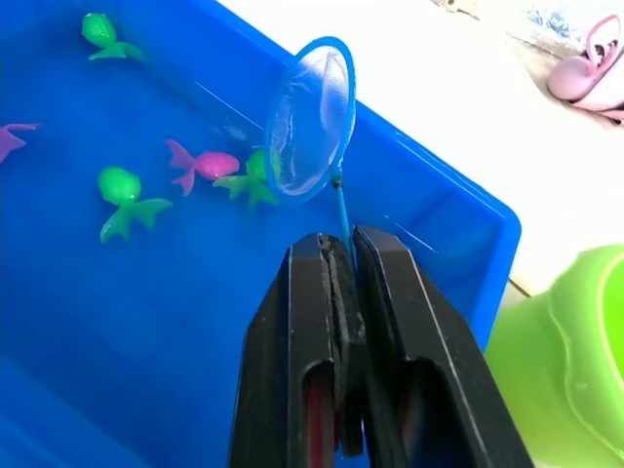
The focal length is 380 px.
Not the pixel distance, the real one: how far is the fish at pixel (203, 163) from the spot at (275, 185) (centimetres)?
4.9 centimetres
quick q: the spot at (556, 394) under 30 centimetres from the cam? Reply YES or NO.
YES
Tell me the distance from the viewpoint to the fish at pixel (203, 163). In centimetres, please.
19.9 centimetres
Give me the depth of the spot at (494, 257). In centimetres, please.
17.6 centimetres
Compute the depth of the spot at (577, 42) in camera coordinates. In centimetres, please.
39.6 centimetres
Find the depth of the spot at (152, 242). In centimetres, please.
17.6 centimetres
